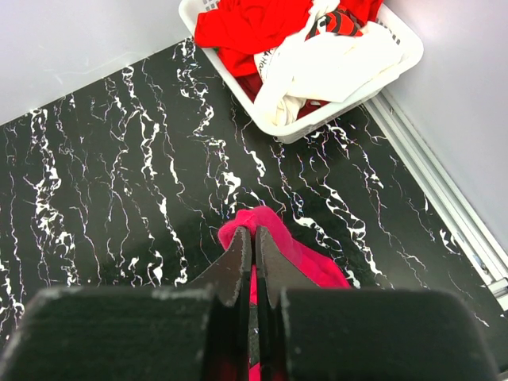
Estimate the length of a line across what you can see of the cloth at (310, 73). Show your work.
Real span ~ 21.5 cm
Edges: (258, 93), (396, 43)
Span in pixels = sqrt((396 - 258)**2 + (93 - 43)**2) = 147 px
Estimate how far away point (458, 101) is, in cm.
42.1
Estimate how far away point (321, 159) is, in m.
0.508
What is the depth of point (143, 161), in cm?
56.9
